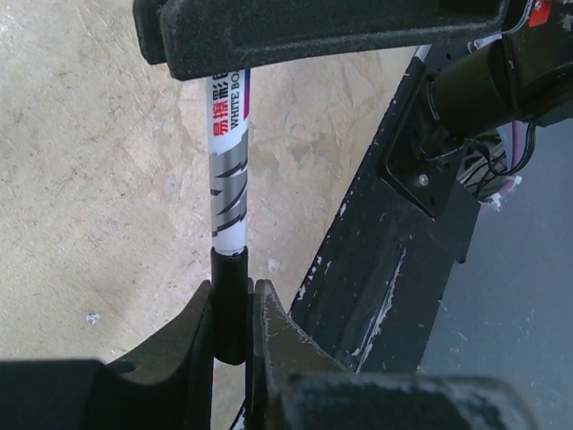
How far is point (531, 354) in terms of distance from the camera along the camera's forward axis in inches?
14.65

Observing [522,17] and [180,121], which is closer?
[522,17]

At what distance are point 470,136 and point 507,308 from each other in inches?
6.14

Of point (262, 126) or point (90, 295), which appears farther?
point (262, 126)

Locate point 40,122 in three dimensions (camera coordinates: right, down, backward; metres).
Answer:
(-0.125, -0.047, -0.196)

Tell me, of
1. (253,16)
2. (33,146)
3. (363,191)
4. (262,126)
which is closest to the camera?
(253,16)

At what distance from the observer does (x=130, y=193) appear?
0.703ft

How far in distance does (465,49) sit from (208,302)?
0.387m

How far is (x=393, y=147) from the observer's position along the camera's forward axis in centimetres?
32.0

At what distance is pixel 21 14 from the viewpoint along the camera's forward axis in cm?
20.0

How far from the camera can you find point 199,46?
7.6cm

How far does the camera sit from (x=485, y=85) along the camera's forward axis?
0.994 ft

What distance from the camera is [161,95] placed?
23.4 centimetres

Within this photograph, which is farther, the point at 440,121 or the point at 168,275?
the point at 440,121

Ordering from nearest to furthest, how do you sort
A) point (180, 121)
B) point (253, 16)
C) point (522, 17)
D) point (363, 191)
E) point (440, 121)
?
point (253, 16) → point (522, 17) → point (180, 121) → point (363, 191) → point (440, 121)

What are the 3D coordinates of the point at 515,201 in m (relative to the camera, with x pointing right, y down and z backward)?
(0.223, -0.013, -0.405)

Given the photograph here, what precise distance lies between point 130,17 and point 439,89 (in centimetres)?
24.1

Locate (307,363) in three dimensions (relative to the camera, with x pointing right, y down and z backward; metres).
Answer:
(0.004, 0.028, -0.075)

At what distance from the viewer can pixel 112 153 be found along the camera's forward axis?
213 millimetres

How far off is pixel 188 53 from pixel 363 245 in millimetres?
236

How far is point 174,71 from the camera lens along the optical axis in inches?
3.02

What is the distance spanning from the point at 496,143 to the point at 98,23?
0.319 m
